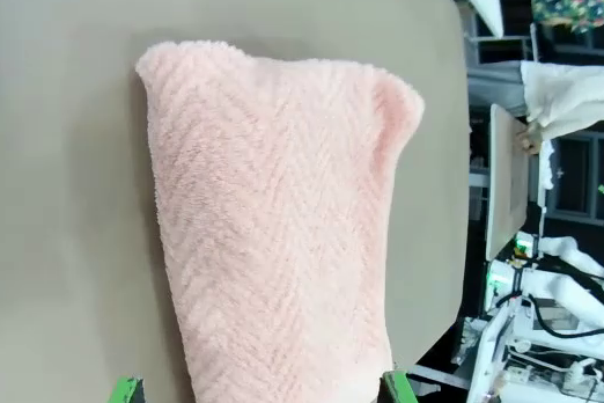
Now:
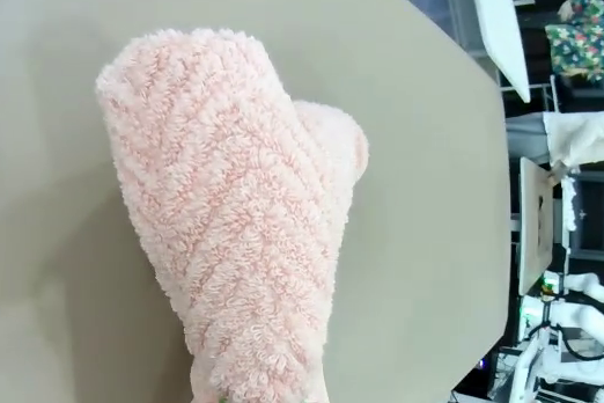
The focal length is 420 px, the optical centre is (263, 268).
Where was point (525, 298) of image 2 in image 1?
[494, 263]
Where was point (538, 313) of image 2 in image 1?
[508, 280]
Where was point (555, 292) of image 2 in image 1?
[529, 256]
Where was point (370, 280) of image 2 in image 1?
[125, 296]
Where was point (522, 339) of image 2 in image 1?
[489, 309]
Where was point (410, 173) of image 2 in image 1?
hidden
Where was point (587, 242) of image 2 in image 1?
[564, 202]
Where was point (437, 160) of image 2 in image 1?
hidden
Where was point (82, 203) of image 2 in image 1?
out of view
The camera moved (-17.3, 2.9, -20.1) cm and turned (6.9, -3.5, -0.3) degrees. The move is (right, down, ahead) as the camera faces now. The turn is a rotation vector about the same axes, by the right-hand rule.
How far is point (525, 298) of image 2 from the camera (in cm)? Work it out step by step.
Match in image 1: (494, 263)
Lens distortion: too large to triangulate
Depth ≈ 169.8 cm
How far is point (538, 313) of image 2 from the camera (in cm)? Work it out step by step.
Match in image 1: (508, 280)
Lens distortion: too large to triangulate
Depth ≈ 164.1 cm
